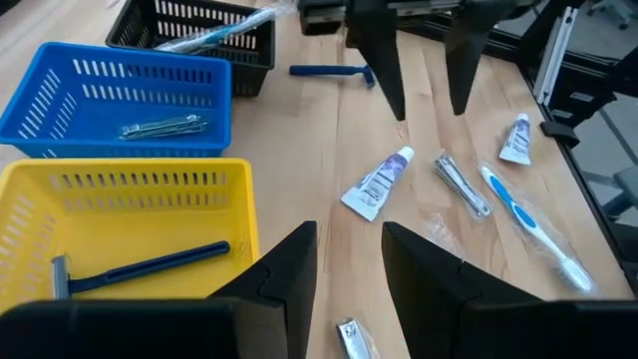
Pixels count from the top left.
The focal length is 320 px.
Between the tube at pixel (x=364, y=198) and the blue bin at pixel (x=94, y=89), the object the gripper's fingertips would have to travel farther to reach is the blue bin.
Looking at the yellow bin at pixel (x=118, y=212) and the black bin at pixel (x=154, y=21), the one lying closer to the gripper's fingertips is the yellow bin.
